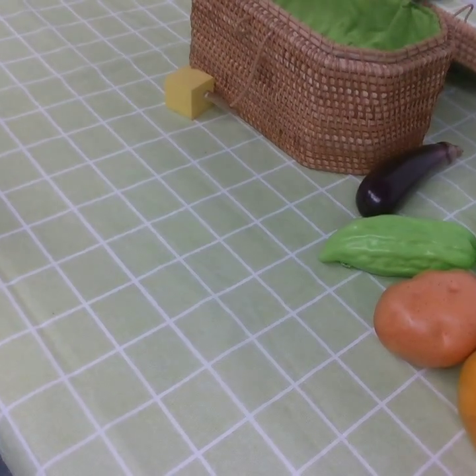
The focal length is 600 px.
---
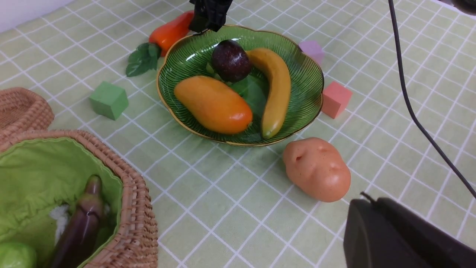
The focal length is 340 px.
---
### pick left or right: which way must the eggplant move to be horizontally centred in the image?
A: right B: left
A

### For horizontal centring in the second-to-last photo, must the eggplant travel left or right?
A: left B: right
A

